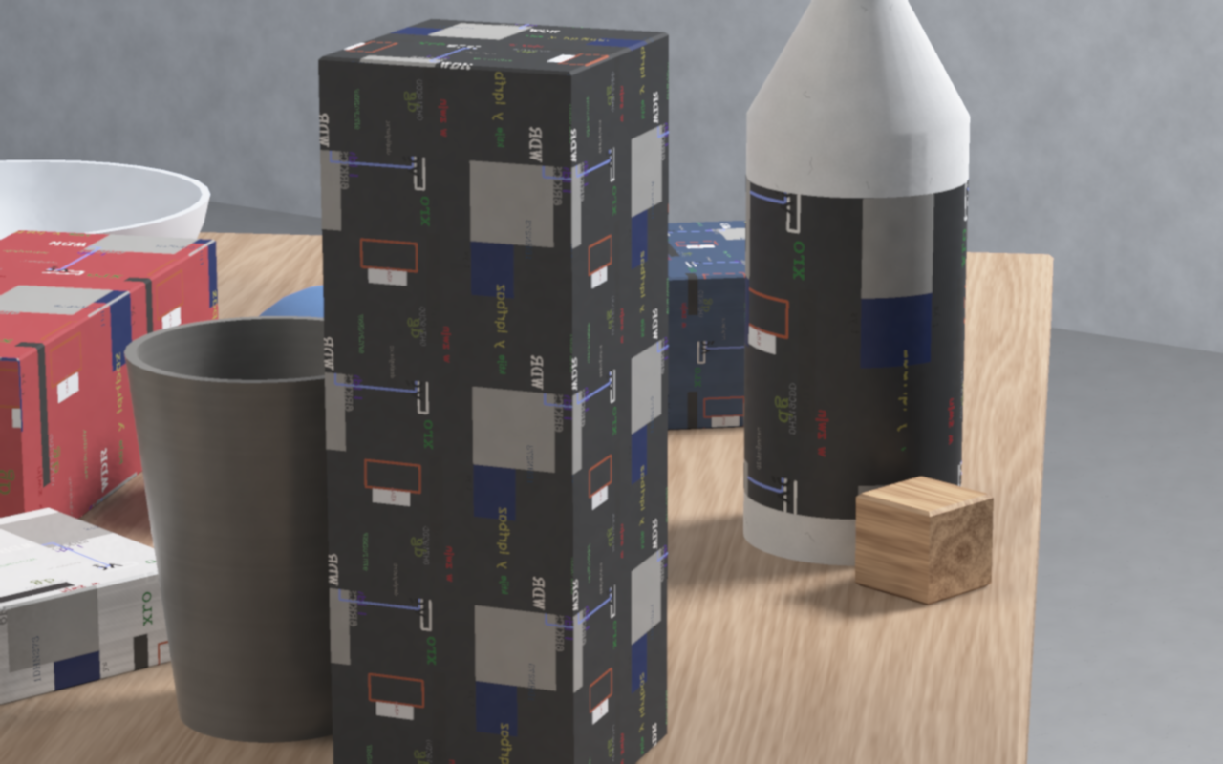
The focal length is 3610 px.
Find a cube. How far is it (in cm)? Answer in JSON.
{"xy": [924, 540], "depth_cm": 108.3}
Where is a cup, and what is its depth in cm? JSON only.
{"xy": [240, 519], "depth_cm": 95.0}
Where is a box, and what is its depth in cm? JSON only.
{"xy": [80, 355], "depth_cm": 117.1}
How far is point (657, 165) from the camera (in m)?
0.930
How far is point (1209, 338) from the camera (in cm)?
425.3
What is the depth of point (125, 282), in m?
1.225
